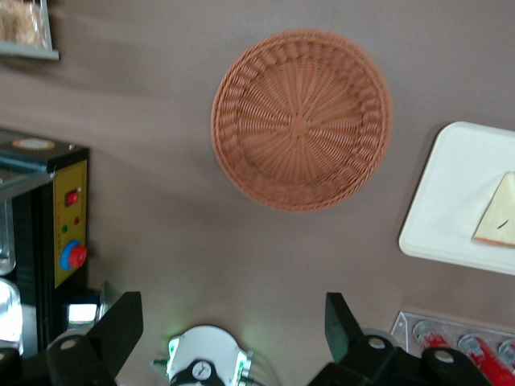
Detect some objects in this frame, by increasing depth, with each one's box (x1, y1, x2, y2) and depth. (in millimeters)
- black yellow machine: [0, 129, 89, 357]; 494 mm
- white plastic tray: [0, 0, 60, 60]; 496 mm
- brown wicker basket: [212, 29, 393, 211]; 545 mm
- white plastic tray: [399, 122, 515, 275]; 563 mm
- red soda can: [458, 334, 515, 386]; 652 mm
- red soda can: [413, 320, 450, 350]; 653 mm

